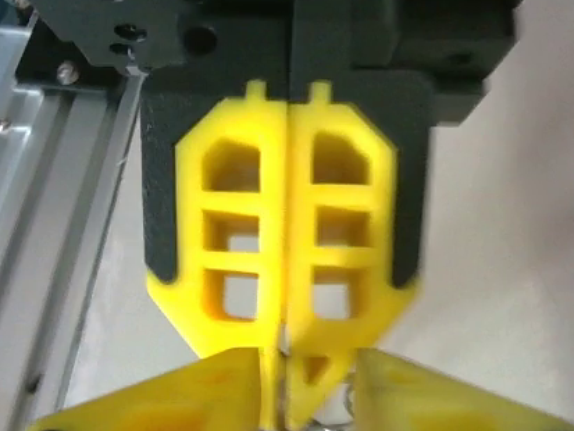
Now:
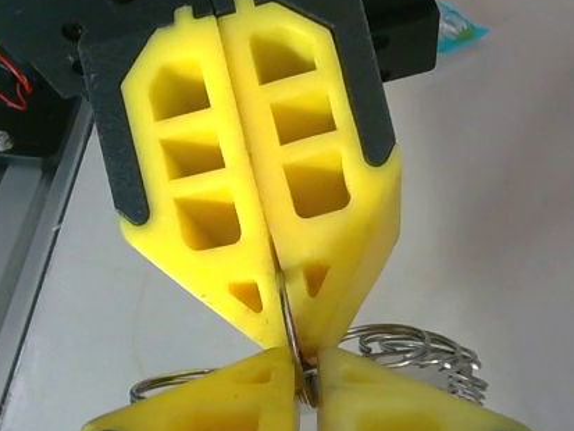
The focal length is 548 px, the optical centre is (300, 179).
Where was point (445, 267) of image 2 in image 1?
[514, 206]
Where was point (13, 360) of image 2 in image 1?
[87, 289]
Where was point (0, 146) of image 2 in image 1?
[66, 79]
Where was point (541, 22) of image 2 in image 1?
out of view
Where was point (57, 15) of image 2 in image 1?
moved
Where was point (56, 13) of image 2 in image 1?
moved
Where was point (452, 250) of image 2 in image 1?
[523, 188]
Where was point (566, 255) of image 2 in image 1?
out of view
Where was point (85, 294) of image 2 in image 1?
hidden
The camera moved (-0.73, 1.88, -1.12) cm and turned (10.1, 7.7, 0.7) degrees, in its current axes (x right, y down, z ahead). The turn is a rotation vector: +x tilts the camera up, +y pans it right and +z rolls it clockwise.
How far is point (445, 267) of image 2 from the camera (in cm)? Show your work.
Same point in image 1: (514, 206)
Lens distortion: small
With the camera's turn undone = (514, 206) rotated by (-10.1, -7.7, -0.7) degrees = (438, 299)
Disparity in y = 299 − 267 = 32 px
Pixels from centre = 299 − 179 = 120 px
Depth = (focal length × move down − pixels from centre × move ahead) / disparity = (548 × 1.88 − 120 × (-1.12)) / 32 = (1030.24 − (-134.4)) / 32 = 1164.64 / 32 = 36.4 cm
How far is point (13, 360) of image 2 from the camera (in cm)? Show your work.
Same point in image 1: (87, 289)
Lens distortion: small
With the camera's turn undone = (87, 289) rotated by (-10.1, -7.7, -0.7) degrees = (-16, 409)
Disparity in y = 409 − 360 = 49 px
Pixels from centre = 409 − 179 = 230 px
Depth = (focal length × move down − pixels from centre × move ahead) / disparity = (548 × 1.88 − 230 × (-1.12)) / 49 = (1030.24 − (-257.6)) / 49 = 1287.84 / 49 = 26.3 cm
